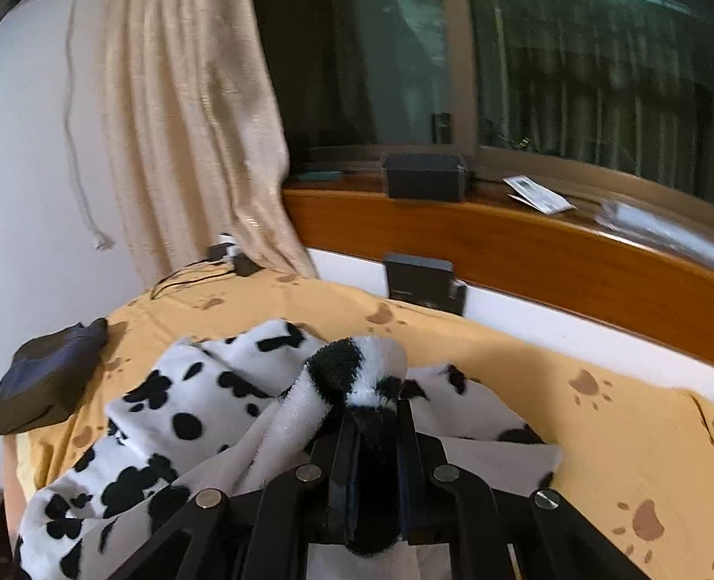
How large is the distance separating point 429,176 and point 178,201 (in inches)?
27.07

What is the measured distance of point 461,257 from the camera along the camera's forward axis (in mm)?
417

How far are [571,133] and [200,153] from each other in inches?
25.95

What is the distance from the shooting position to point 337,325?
45.9cm

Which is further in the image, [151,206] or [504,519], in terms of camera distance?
[151,206]

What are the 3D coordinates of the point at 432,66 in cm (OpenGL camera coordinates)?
(12.6, 41.3, -48.1)

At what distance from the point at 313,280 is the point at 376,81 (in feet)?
1.46

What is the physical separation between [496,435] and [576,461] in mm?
86

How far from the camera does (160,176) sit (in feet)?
2.41

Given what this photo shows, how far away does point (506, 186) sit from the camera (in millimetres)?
416

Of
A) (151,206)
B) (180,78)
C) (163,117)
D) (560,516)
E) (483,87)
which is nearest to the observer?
(560,516)

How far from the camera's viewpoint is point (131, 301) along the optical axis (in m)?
0.64

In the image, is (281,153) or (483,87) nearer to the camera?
(483,87)

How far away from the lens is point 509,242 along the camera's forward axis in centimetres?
36.1

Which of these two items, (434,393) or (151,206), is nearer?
(434,393)

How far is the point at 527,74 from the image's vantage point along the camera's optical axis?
0.37 meters

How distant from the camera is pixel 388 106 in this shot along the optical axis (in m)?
0.59

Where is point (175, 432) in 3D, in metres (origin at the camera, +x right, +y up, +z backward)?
(-0.183, -0.135, -0.264)

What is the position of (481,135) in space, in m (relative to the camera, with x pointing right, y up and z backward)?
(0.184, 0.241, -0.430)

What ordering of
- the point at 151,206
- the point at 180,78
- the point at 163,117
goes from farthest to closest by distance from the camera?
the point at 151,206 > the point at 163,117 > the point at 180,78

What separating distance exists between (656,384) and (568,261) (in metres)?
0.21

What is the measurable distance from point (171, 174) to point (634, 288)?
961 millimetres

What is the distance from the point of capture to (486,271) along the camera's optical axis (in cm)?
40.1
